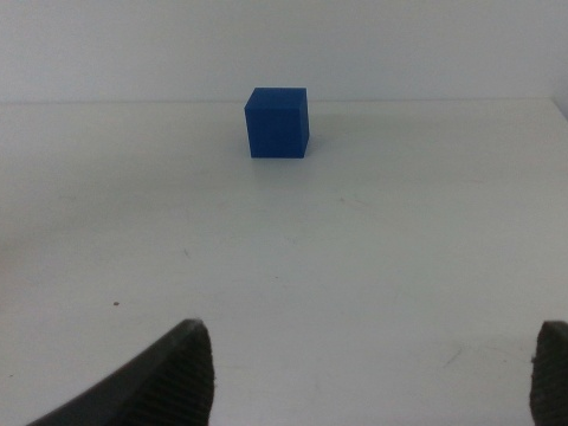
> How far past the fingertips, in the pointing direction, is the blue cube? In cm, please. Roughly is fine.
39
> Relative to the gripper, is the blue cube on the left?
Yep.
